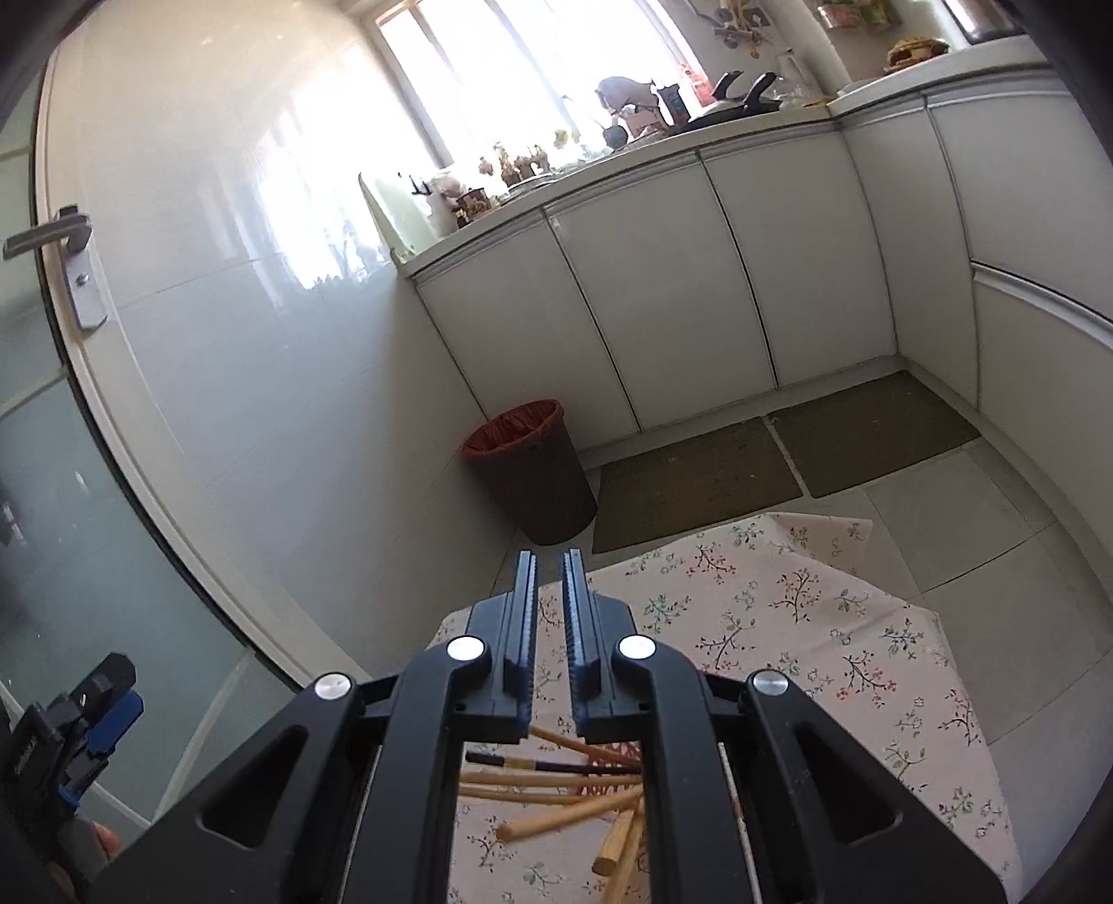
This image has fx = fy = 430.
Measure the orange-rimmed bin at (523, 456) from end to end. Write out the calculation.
Actual span ≈ 37.4 cm
Edges: (500, 414), (583, 528)
Span in pixels = √((583 − 500)² + (528 − 414)²) = 141 px
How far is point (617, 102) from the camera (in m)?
0.948
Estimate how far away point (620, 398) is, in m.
1.140
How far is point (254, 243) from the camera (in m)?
0.582
